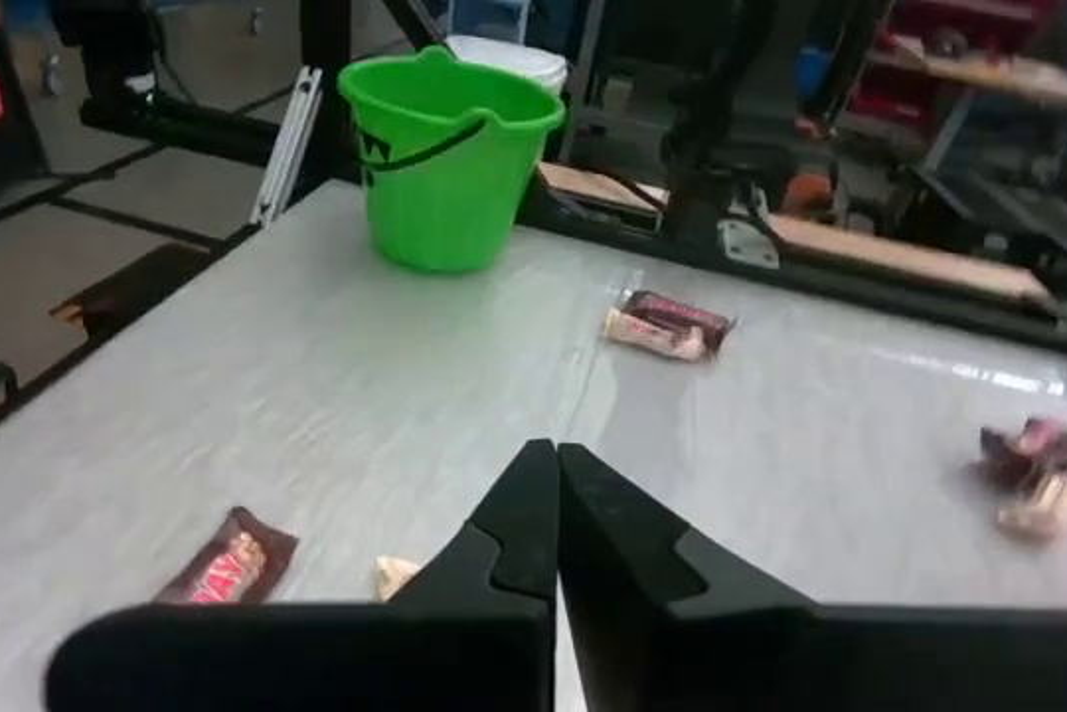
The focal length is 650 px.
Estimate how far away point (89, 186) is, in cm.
224.7
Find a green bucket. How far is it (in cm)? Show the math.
Location: (429, 89)
Edges: (391, 258), (463, 63)
Apparent span = sqrt((463 - 391)^2 + (258 - 63)^2) = 208 px
Actual span ≈ 17.4 cm
Distance = focal length * actual span / apparent span = 650 * 17.4 / 208 = 54.4 cm
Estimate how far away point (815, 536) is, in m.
0.351
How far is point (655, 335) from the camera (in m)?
0.472
